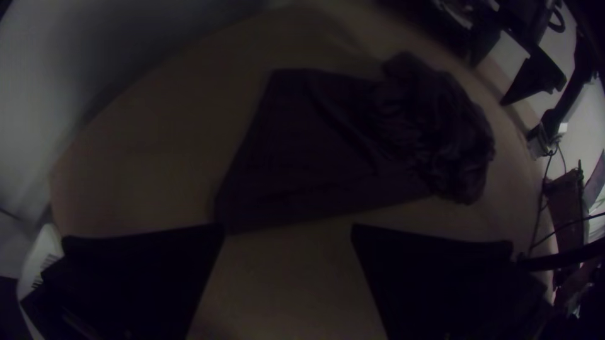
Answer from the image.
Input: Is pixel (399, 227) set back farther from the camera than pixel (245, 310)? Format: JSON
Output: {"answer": true}
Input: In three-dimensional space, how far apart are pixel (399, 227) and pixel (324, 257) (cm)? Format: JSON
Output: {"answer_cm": 9.7}
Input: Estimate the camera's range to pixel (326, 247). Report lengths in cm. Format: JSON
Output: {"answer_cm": 22.1}
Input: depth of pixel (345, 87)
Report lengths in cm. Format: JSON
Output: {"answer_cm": 28.9}
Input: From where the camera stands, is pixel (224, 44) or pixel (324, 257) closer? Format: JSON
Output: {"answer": "pixel (324, 257)"}
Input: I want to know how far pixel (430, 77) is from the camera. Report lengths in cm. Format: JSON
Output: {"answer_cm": 21.4}
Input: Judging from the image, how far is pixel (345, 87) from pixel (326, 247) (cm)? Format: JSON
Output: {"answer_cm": 21.8}
